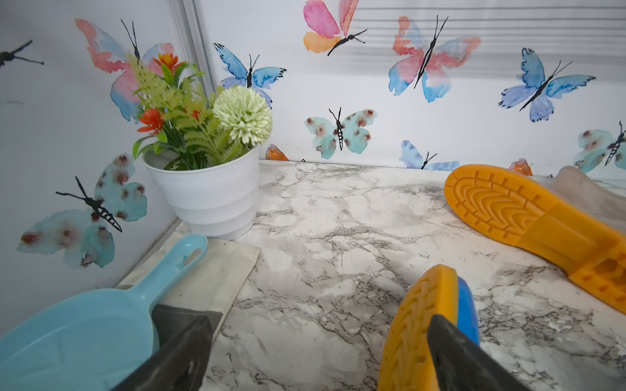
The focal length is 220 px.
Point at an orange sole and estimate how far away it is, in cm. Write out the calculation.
Position in the image: (505, 205)
Edge pixels: (532, 252), (562, 199)
Size in pixels = √((562 - 532)² + (252 - 199)²) = 61 px
Actual size ≈ 7.1 cm
Distance from the camera = focal length × actual size / size in pixels = 220 × 7.1 / 61 = 25.6 cm
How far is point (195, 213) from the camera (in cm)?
25.5
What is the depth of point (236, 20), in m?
0.380
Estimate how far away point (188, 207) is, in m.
0.247
